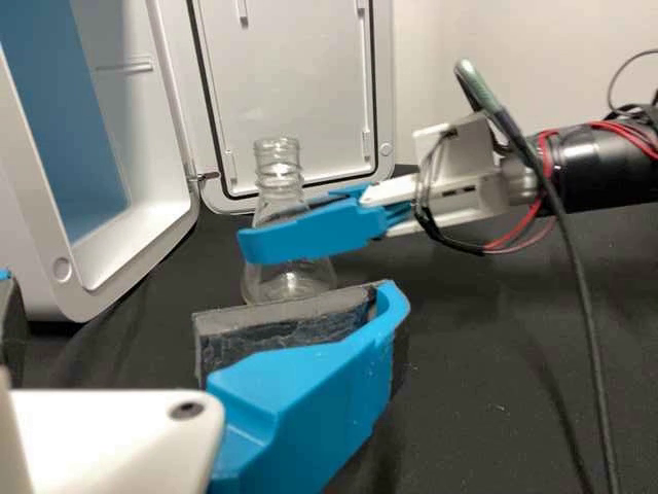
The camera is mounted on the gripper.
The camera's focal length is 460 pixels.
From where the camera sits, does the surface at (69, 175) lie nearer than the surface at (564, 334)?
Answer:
no
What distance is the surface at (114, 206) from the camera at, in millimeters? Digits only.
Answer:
540
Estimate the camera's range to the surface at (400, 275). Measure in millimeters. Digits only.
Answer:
418
